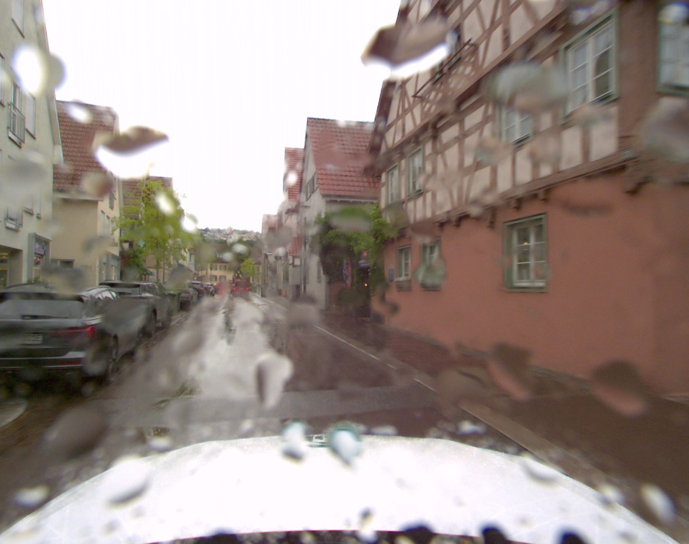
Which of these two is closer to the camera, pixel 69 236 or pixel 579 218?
pixel 579 218

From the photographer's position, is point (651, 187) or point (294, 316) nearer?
point (651, 187)

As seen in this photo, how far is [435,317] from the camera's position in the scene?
10.7 meters

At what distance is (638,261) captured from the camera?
5.73 m

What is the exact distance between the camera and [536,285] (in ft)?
24.6

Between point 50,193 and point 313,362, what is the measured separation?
1517 cm

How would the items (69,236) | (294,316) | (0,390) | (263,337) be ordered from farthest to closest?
(69,236), (294,316), (263,337), (0,390)

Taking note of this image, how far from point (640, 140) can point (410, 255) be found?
700cm

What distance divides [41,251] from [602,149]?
17.9 metres

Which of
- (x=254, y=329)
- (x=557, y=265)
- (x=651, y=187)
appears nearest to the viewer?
(x=651, y=187)

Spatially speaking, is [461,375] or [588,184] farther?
[461,375]

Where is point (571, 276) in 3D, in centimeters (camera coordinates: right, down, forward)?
(350, 8, 676)

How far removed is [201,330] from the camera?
494 inches

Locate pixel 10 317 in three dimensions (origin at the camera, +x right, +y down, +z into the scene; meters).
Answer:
(-4.20, 0.57, 4.96)

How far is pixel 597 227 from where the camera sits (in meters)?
6.33

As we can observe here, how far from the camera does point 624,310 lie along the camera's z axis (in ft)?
19.4

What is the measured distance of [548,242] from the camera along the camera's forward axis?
23.6 feet

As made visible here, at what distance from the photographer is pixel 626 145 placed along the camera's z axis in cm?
578

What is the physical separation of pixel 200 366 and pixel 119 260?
24035 mm

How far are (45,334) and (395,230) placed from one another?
31.3 feet

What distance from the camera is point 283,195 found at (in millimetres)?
43464

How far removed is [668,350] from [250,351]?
6.94 meters

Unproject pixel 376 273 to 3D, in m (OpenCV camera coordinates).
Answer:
(1.05, 0.05, 14.61)
